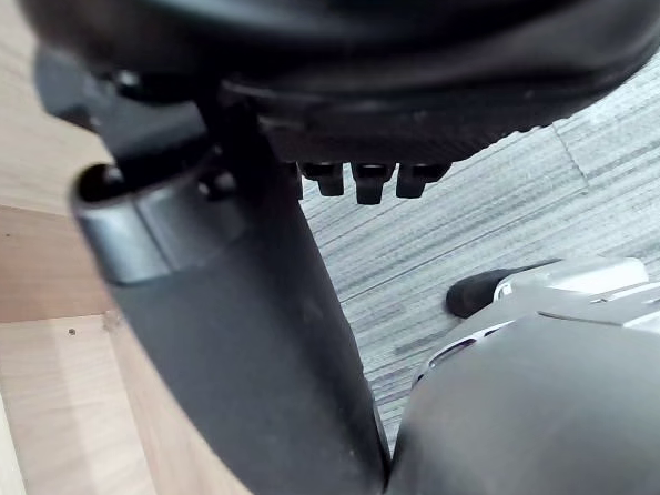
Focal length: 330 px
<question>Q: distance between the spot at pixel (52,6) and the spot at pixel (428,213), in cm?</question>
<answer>58.9</answer>
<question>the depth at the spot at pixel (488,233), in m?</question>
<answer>0.549</answer>
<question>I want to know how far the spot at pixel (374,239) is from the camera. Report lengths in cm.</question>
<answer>62.6</answer>
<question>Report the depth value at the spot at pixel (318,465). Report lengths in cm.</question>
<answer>7.1</answer>
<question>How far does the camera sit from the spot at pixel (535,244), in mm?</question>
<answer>522</answer>
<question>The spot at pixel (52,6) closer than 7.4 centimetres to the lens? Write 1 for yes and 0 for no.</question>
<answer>1</answer>
